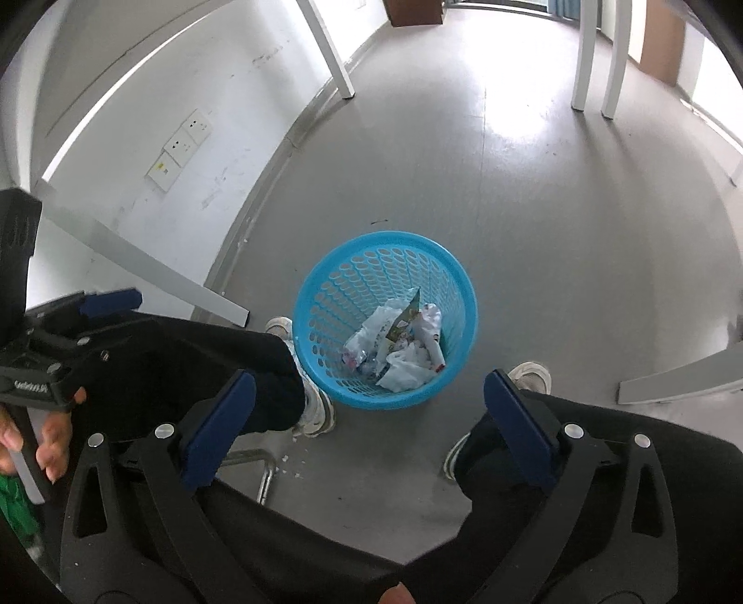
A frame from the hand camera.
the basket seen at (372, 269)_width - 256 mm
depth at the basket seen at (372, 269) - 488 mm
